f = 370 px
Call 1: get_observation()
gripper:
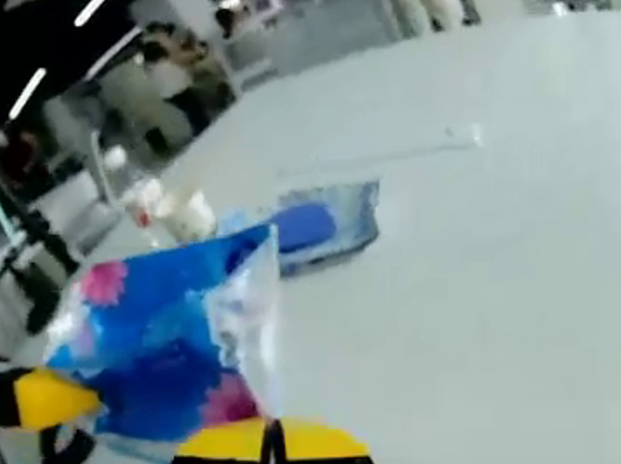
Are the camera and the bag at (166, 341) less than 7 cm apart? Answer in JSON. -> {"answer": false}
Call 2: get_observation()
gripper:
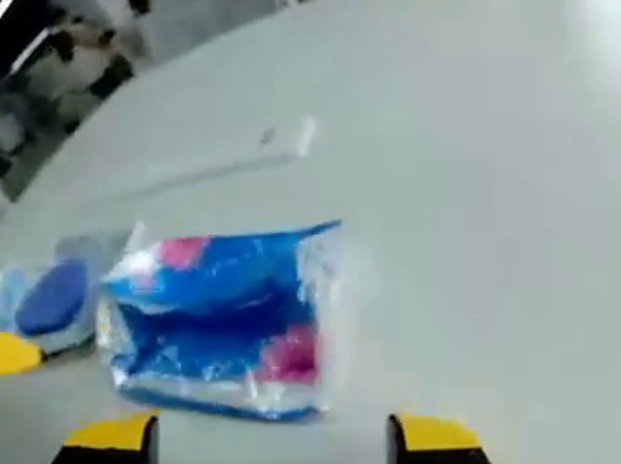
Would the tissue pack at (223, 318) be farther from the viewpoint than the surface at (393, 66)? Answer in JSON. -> {"answer": false}
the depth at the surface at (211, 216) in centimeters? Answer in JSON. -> {"answer_cm": 26.9}
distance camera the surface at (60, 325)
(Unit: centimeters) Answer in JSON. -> {"answer_cm": 23.5}
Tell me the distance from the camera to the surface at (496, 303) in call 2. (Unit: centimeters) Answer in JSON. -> {"answer_cm": 14.5}
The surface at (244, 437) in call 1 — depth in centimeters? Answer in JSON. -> {"answer_cm": 8.7}
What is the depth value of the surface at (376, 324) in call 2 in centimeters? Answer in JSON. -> {"answer_cm": 16.2}
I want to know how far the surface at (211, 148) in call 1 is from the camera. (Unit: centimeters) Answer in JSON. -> {"answer_cm": 85.1}
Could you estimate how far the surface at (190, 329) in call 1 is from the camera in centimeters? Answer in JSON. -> {"answer_cm": 14.2}
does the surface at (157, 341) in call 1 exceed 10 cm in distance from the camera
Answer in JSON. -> {"answer": true}
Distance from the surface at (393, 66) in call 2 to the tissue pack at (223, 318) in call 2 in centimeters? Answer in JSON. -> {"answer_cm": 28.4}
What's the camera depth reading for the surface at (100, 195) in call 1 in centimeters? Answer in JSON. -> {"answer_cm": 187.7}
